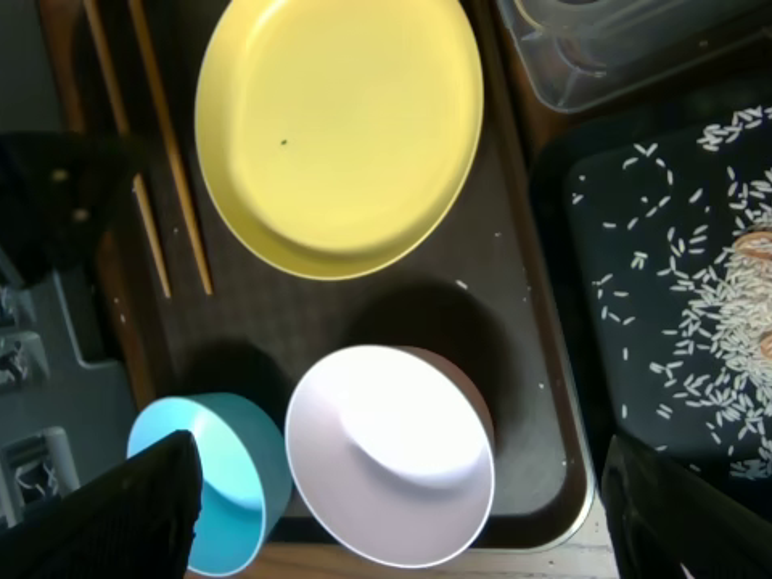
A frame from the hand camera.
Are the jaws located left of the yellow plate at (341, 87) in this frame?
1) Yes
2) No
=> 2) No
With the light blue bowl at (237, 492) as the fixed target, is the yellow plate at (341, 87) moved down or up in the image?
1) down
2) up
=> 1) down
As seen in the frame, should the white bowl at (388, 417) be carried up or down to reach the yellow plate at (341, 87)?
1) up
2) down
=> 1) up
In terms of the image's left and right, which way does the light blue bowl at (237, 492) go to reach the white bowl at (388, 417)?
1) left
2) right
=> 2) right
